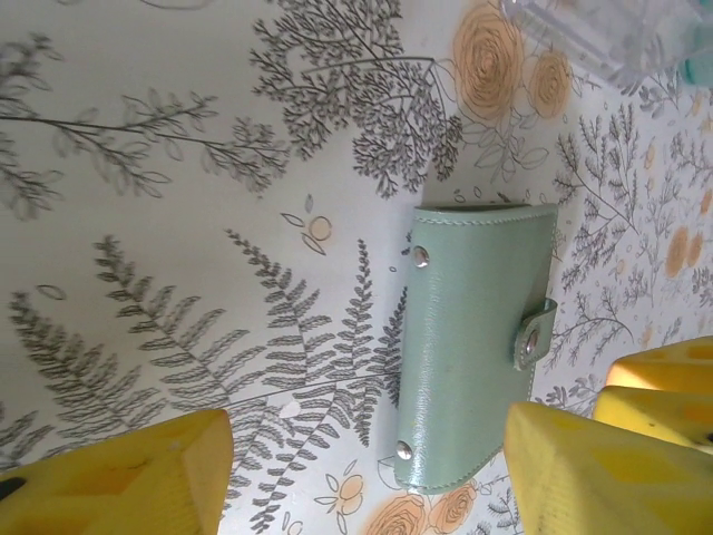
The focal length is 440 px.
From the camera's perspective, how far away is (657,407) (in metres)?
0.119

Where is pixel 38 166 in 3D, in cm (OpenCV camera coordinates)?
(-6.5, -2.0, 8.6)

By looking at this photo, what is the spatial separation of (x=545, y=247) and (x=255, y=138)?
0.117 m

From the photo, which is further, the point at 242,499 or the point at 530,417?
the point at 242,499

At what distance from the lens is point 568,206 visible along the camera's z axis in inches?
8.43

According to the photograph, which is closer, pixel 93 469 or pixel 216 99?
pixel 93 469

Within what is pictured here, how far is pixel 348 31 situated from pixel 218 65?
0.040m

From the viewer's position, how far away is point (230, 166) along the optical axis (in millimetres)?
110

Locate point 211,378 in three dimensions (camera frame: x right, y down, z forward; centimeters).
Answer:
(-4.1, 3.0, 11.9)

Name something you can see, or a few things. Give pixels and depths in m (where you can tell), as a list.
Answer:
- clear plastic box (601,33)
- holder (479,346): 0.153 m

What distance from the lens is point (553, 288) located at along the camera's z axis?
22.2cm

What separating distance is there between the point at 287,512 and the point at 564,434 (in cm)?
10.8

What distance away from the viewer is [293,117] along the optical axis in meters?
0.117

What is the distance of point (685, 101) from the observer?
27.4 cm

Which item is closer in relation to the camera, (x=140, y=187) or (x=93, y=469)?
(x=93, y=469)

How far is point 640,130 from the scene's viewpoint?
0.244 m

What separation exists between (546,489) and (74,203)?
0.353ft

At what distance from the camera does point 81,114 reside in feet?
0.292
